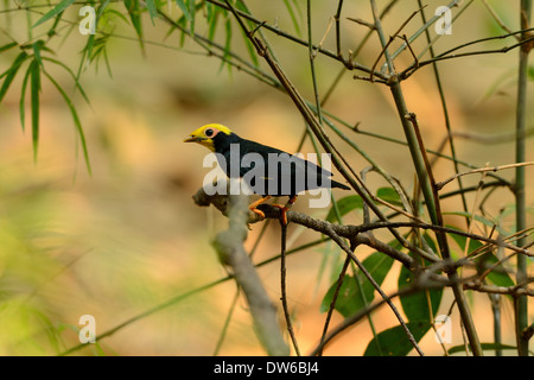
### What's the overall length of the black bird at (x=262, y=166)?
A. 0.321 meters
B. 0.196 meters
B.

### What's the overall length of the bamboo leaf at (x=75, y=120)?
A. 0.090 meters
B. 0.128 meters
B.

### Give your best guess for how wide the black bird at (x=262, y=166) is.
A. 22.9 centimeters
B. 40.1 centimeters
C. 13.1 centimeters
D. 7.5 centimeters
D.

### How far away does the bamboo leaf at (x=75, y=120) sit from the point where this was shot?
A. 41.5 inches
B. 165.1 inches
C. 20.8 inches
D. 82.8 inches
A.

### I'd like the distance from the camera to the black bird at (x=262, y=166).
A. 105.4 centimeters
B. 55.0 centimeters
A.

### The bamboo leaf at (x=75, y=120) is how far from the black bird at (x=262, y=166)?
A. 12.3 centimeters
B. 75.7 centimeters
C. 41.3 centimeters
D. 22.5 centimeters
D.

